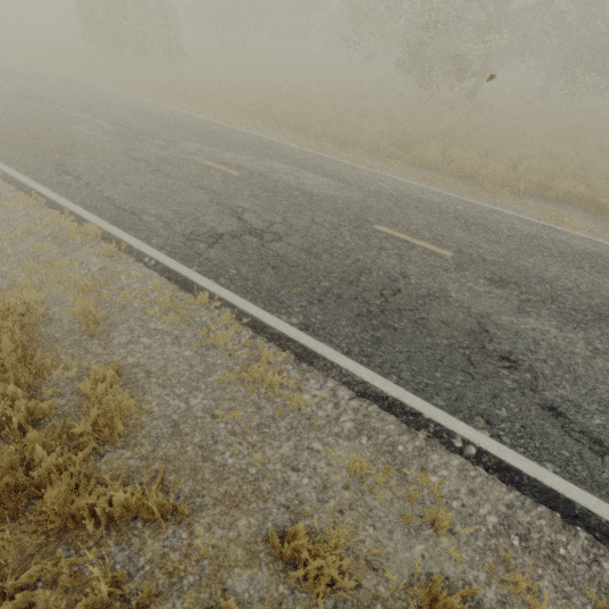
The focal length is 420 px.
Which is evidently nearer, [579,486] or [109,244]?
[579,486]

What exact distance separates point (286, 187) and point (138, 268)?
14.0 feet

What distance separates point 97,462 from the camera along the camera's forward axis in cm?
355

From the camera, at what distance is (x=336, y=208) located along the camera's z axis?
882cm

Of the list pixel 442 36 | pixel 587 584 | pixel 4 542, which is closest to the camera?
pixel 4 542

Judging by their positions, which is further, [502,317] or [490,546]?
[502,317]

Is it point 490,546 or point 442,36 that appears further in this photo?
point 442,36

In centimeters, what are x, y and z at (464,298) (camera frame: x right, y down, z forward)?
(228, -5, 650)

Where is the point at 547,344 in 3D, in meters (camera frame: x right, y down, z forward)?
(3.08, 0.56, 5.80)

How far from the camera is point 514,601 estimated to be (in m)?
3.21

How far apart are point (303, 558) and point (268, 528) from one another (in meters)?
0.55

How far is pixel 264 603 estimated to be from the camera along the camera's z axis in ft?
9.38

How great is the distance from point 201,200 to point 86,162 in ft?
10.7

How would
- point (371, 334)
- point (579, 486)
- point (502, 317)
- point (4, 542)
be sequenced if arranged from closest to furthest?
point (4, 542)
point (579, 486)
point (371, 334)
point (502, 317)

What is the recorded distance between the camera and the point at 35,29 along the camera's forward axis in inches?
1219

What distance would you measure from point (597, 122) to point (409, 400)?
74.3ft

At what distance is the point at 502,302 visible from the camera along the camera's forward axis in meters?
6.55

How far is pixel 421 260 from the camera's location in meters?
7.37

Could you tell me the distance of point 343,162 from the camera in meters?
12.2

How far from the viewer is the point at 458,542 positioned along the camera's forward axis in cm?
354

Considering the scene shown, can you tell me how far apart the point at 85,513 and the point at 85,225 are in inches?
212

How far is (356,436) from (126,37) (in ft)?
80.9

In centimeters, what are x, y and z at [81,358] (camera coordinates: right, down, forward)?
(-259, 62, 461)
